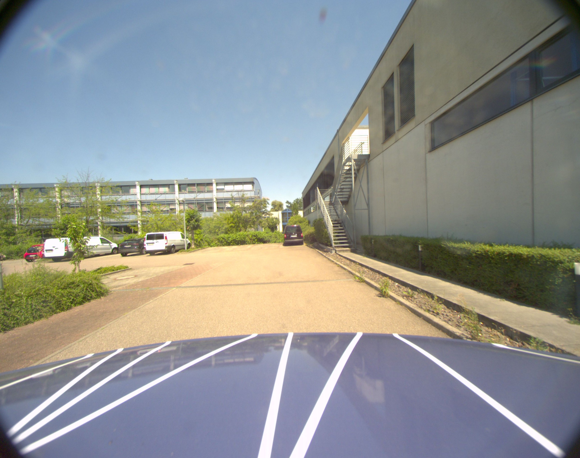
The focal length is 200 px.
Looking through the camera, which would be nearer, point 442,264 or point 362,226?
point 442,264

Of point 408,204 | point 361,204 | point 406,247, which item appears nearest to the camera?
point 406,247

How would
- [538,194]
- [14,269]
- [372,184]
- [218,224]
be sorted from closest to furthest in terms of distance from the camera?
1. [538,194]
2. [372,184]
3. [14,269]
4. [218,224]

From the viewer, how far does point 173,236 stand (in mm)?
17705

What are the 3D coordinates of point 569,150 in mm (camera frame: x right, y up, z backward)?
(4710, 1366, -3451)

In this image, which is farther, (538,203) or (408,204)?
(408,204)

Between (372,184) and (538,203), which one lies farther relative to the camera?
(372,184)

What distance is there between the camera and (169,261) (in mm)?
13228

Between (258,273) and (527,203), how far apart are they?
7.61 meters

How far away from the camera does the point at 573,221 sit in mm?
3429

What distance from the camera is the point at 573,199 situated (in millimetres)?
3415

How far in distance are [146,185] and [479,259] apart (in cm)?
4004

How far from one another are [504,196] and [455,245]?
157cm

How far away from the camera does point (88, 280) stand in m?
5.41

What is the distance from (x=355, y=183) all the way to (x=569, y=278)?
1140 centimetres

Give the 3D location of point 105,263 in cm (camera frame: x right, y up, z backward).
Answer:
(-1299, -227, -1424)

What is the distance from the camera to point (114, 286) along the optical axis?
7246 mm

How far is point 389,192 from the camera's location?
30.3ft

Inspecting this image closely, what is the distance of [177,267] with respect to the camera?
1099 cm

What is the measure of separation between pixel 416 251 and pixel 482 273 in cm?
191

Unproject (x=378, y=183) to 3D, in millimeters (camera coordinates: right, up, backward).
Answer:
(4380, 2423, -10229)

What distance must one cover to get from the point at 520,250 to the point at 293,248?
13.1 m

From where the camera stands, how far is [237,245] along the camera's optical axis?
2201 centimetres
